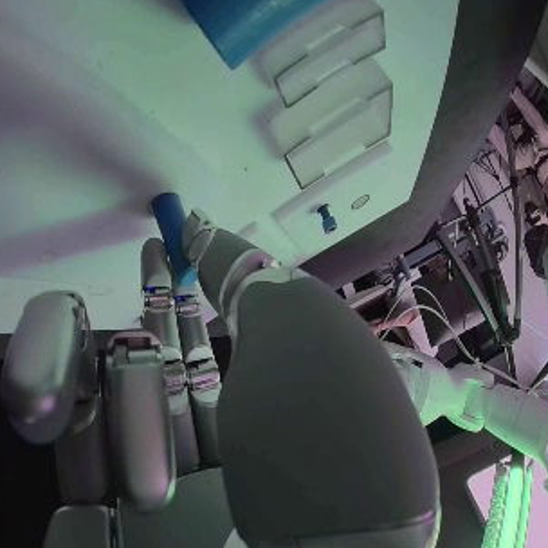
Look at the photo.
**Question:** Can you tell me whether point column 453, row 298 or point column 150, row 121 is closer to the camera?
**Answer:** point column 150, row 121

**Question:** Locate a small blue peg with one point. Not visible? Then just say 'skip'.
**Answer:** column 173, row 226

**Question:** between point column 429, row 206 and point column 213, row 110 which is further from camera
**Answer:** point column 429, row 206

